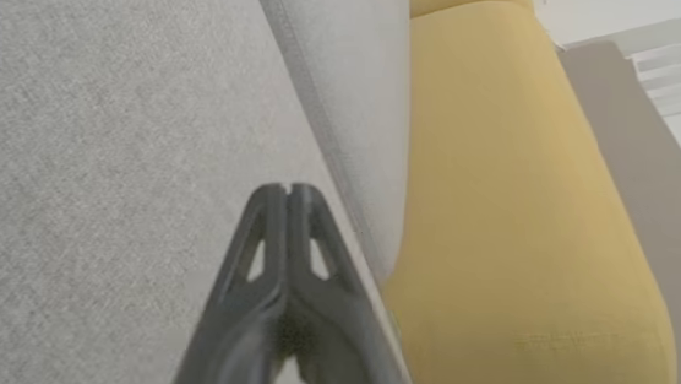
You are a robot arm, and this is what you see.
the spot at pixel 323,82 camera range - 64.2 cm.
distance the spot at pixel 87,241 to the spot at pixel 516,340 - 70.4 cm.
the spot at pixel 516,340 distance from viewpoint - 79.9 cm.
